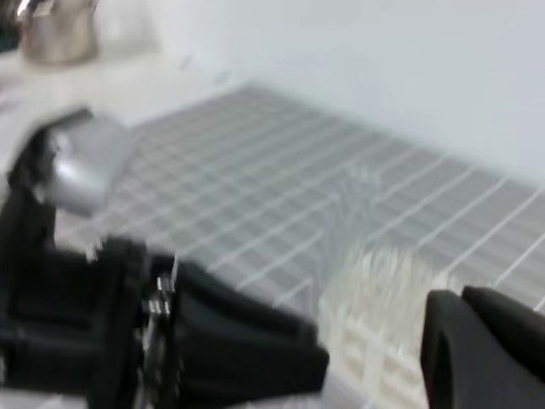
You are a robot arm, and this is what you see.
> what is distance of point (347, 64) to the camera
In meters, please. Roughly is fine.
Depth: 0.89 m.
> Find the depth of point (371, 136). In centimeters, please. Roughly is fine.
The camera is 87 cm from point (371, 136).
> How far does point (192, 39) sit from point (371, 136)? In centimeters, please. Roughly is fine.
About 55 cm apart.
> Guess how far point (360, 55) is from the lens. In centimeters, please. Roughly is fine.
Estimated at 86 cm.
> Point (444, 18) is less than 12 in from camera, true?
no
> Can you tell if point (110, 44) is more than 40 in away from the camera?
yes
